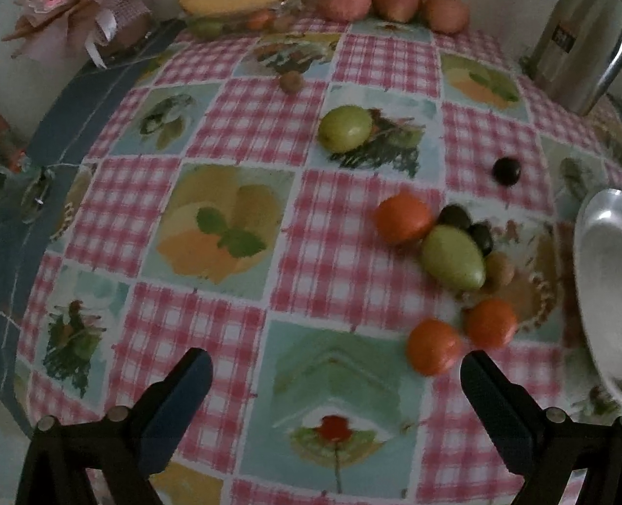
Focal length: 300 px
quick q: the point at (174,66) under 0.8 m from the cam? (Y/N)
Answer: Y
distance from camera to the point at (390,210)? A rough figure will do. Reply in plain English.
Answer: Maybe 0.20 m.
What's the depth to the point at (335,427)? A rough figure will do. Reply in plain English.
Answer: Looks like 0.17 m.
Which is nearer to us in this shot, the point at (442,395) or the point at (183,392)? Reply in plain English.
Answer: The point at (183,392) is closer.
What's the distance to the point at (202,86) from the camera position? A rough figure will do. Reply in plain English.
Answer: Estimated at 0.31 m.
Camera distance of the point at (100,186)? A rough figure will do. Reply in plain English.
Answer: 0.27 m from the camera.
